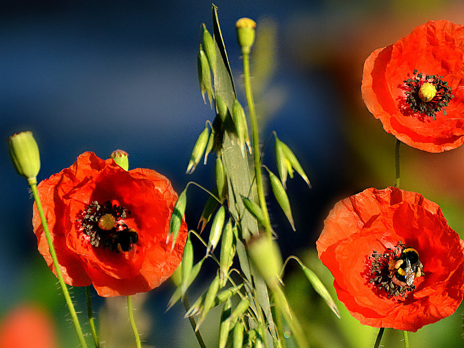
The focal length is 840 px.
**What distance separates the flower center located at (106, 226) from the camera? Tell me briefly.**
311 millimetres or so.

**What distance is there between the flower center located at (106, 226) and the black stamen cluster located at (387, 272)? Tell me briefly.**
About 107 millimetres, straight-line.

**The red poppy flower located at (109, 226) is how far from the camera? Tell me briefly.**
About 312 millimetres from the camera.

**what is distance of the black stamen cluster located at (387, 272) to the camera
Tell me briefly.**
Maybe 317 millimetres.

